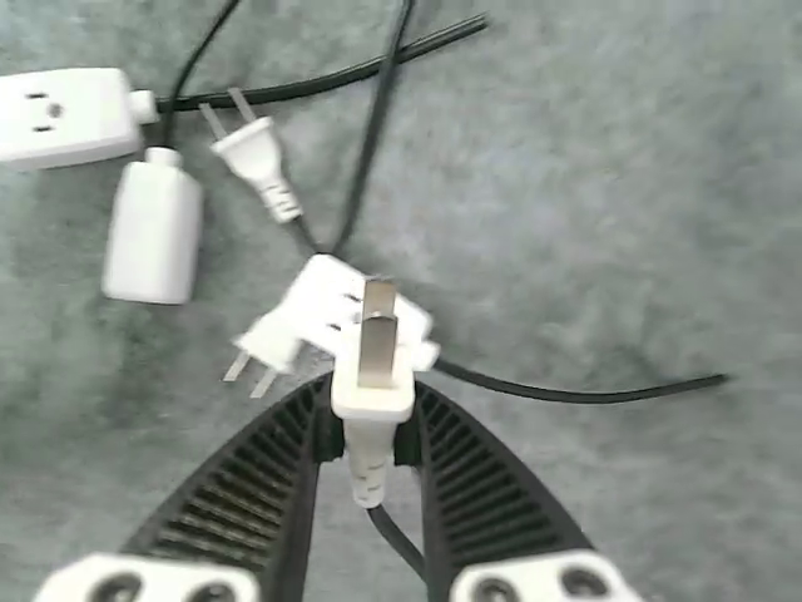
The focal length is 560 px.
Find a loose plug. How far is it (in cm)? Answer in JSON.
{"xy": [261, 169], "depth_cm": 21.6}
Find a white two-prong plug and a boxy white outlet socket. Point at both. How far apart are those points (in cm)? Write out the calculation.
White two-prong plug: pixel (366, 374), depth ≈ 12.0 cm
Boxy white outlet socket: pixel (64, 117), depth ≈ 20.3 cm
Offset in the image plane ≈ 14.1 cm
Depth offset = 20.3 - 12.0 = 8.3 cm
Straight-line distance = √(offset in the image plane² + depth offset²) = √(14.1² + 8.3²) = 16.4 cm
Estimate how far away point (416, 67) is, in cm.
22.6
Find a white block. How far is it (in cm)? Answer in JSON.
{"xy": [330, 311], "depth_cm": 19.8}
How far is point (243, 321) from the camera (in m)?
0.23
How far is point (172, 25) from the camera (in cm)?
22.4
